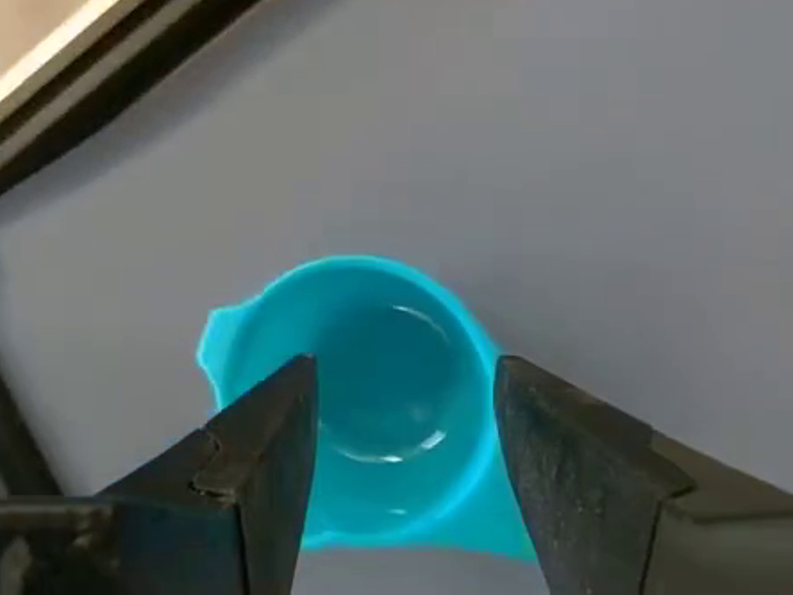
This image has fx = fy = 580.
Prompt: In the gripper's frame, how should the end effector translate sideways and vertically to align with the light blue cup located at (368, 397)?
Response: 0.6 centimetres left, 4.0 centimetres down

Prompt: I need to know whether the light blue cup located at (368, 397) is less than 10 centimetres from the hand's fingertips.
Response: yes

